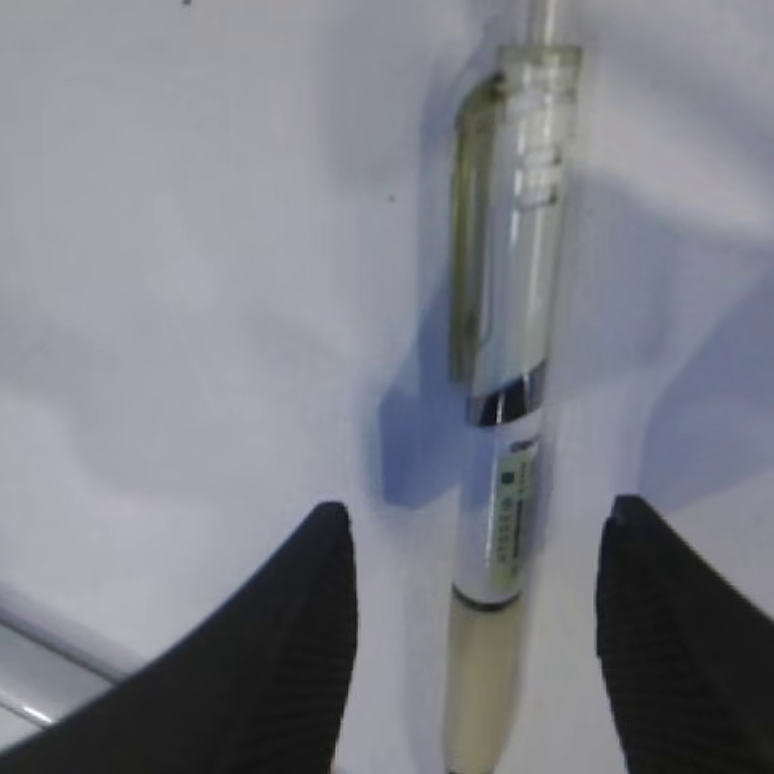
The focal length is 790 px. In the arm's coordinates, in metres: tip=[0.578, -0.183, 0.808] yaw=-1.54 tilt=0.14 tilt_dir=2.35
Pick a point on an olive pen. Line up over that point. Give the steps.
Olive pen: at (508, 420)
Spot straight below the gripper: (472, 514)
Gap right in the picture ≈ 0.005 m
Gap up in the picture ≈ 0.016 m
Picture right, in the arm's axes = (cos(yaw), sin(yaw)) = (cos(-1.54), sin(-1.54)) = (0.031, -1.000)
Picture up, in the arm's axes = (-sin(yaw), cos(yaw)) = (1.000, 0.031)
Move = gap right × picture right + gap up × picture up = 0.005 × (0.031, -1.000) + 0.016 × (1.000, 0.031) = (0.016, -0.005) m
New position = tip + move = (0.578, -0.183) + (0.016, -0.005) = (0.594, -0.188) m
Distance to move = √(0.016² + (-0.005)²) = 0.017 m
Already lined up (within 0.02 m)? 0.017 < 0.02, so yes
